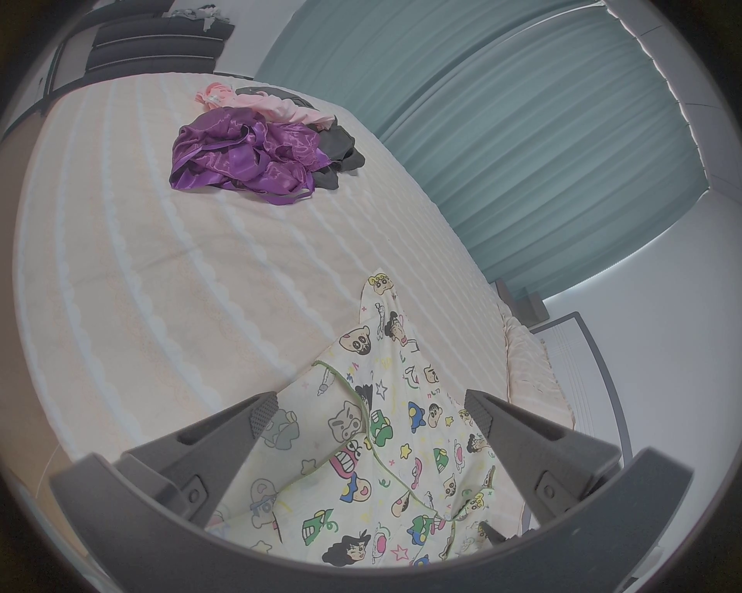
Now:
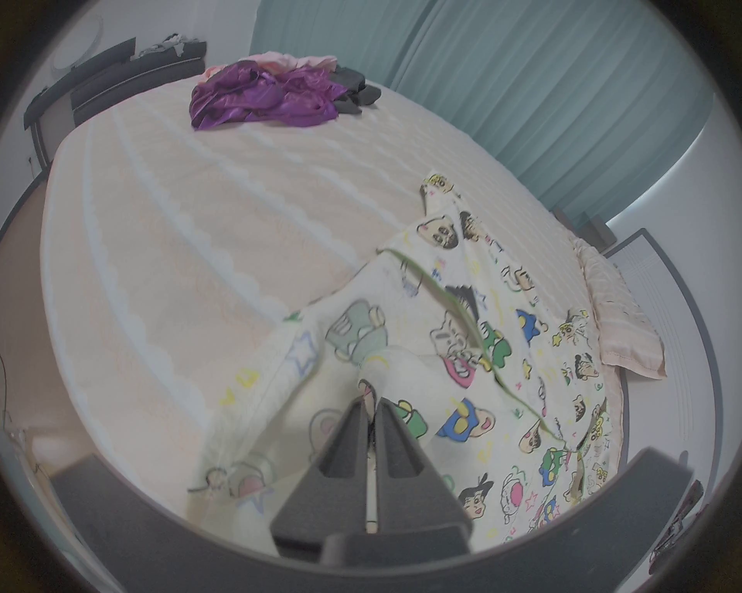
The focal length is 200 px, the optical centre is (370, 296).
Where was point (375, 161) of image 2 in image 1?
[331, 260]
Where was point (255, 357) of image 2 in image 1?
hidden
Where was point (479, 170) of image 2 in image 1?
[431, 254]
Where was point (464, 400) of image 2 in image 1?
[348, 470]
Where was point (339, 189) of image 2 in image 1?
[291, 302]
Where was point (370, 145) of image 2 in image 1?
[332, 236]
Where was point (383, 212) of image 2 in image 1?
[322, 327]
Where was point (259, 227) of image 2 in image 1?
[222, 343]
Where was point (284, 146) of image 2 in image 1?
[253, 235]
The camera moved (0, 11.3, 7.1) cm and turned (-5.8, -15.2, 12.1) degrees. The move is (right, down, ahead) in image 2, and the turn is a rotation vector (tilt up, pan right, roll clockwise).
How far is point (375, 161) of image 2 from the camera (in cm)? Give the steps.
Match in image 1: (331, 260)
Lens distortion: too large to triangulate
Estimated depth ≈ 26.5 cm
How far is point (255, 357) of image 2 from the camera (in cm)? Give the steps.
Match in image 1: hidden, so can't triangulate
Estimated depth ≈ 10.1 cm
